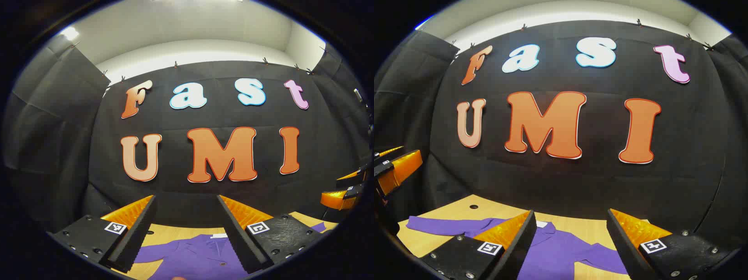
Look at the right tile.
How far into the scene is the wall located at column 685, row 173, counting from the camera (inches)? approx. 19.6 in
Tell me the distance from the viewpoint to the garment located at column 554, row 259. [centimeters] approx. 31.9 cm
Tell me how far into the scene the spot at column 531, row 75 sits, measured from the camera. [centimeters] approx. 60.8 cm
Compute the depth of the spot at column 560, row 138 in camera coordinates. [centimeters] approx. 59.8 cm
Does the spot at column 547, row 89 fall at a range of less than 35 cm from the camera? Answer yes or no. no
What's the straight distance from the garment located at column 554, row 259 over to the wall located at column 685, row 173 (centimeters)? approx. 71.5 cm
